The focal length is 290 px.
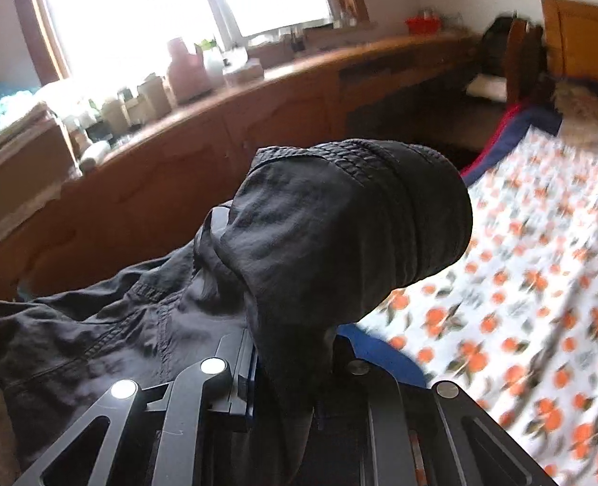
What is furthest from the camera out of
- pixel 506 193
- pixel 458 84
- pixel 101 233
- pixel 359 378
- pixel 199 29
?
pixel 458 84

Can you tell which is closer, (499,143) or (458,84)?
(499,143)

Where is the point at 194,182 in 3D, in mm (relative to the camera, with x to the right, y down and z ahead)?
(-285, -164, 755)

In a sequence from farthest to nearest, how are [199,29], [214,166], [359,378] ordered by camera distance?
[199,29], [214,166], [359,378]

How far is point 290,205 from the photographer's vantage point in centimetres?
8.5

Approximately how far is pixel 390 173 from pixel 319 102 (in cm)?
89.8

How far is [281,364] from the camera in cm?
7.8

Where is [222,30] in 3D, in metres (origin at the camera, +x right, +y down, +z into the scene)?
(-0.331, -0.937, 1.014)

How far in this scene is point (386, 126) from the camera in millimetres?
1064

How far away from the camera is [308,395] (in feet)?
0.257

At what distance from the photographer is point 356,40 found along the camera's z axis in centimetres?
125.4

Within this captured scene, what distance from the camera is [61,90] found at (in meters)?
0.640

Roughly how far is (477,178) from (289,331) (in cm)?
66.4

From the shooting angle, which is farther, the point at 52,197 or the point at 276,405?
the point at 52,197

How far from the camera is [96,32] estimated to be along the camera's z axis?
742 millimetres

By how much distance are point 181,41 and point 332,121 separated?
60.1 centimetres

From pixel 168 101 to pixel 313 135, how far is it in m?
0.512

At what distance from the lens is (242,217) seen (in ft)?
0.306

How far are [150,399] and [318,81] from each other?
3.150ft

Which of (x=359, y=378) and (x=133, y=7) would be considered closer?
(x=359, y=378)

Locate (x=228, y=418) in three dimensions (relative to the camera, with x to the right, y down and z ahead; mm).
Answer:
(-18, 46, 66)

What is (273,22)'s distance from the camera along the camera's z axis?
1.138 metres

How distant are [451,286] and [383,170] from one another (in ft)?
1.191
